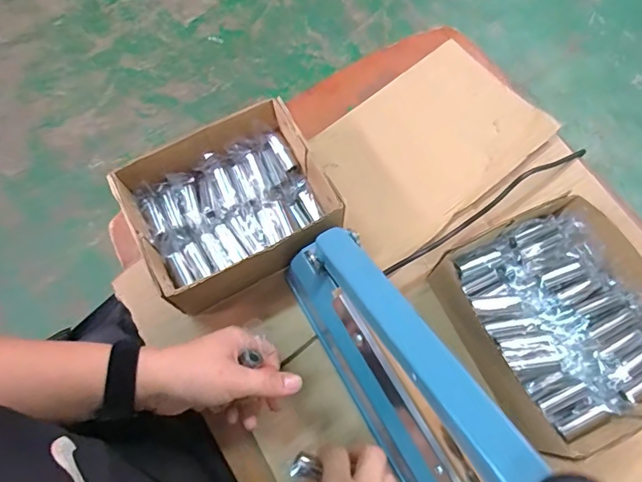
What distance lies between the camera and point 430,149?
0.555 meters

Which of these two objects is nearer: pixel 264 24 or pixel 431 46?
pixel 431 46

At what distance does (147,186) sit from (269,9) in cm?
102.6

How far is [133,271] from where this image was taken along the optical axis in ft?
1.645

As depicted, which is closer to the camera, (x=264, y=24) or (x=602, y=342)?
(x=602, y=342)

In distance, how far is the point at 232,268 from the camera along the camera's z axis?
1.352 feet

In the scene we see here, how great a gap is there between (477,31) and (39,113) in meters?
1.219

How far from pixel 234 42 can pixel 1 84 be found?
642 millimetres

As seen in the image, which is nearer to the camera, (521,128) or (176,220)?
(176,220)

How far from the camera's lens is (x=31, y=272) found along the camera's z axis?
43.74 inches

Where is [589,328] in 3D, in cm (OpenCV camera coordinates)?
(25.1, 8.2, 42.8)

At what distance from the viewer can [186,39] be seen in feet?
4.217

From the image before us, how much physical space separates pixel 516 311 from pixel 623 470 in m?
0.177

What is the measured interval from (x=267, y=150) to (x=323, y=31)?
952mm

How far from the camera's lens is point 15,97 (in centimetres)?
124.7

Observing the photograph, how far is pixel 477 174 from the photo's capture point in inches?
20.88

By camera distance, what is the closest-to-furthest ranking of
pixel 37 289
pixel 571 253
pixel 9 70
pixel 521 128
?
pixel 571 253 → pixel 521 128 → pixel 37 289 → pixel 9 70

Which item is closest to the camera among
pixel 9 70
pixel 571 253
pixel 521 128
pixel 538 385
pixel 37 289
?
pixel 538 385

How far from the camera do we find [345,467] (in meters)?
0.378

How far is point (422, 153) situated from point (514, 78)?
881mm

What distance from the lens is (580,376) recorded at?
16.29 inches

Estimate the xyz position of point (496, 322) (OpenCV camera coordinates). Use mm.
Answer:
(164, 76, 430)

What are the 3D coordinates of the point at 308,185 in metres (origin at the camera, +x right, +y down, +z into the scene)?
(-0.014, -0.061, 0.496)
